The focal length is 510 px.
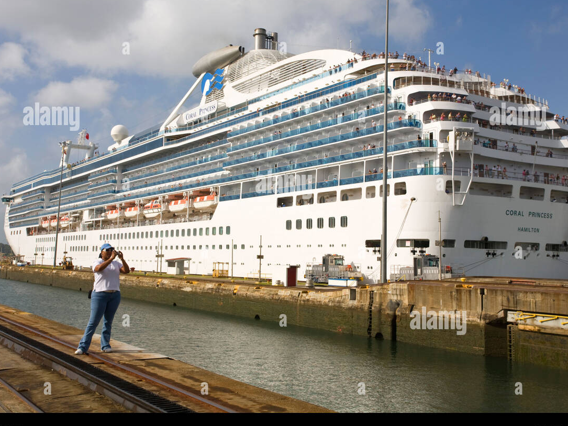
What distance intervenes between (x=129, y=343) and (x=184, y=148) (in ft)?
132

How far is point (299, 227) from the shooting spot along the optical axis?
124ft

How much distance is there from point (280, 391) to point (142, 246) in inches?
1896

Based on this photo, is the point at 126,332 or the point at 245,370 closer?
the point at 245,370

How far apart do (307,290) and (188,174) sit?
31.4m

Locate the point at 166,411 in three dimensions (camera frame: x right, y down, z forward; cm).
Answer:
(-146, 246, 632)

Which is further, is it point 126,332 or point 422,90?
point 422,90

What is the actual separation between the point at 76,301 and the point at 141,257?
16.2 m

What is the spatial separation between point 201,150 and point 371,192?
87.4 feet

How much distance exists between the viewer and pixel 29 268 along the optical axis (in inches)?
2858

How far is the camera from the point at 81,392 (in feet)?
24.5

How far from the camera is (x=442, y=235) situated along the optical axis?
29.4m

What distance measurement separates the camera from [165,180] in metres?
59.9

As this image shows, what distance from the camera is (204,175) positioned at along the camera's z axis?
176 ft

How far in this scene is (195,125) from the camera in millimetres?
59576

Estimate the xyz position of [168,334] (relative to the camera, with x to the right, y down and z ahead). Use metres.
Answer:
(-5.81, 6.10, 25.64)

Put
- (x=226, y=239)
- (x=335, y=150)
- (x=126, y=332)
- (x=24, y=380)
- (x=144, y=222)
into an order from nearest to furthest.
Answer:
(x=24, y=380)
(x=126, y=332)
(x=335, y=150)
(x=226, y=239)
(x=144, y=222)

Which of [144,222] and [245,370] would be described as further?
[144,222]

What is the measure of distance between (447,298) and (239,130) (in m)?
31.1

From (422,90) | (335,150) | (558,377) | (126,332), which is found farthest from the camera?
(335,150)

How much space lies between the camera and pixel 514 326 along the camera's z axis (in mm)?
19240

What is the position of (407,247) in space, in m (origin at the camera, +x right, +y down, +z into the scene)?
(7.36, 2.04, 30.27)

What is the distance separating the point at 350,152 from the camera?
37.6 m
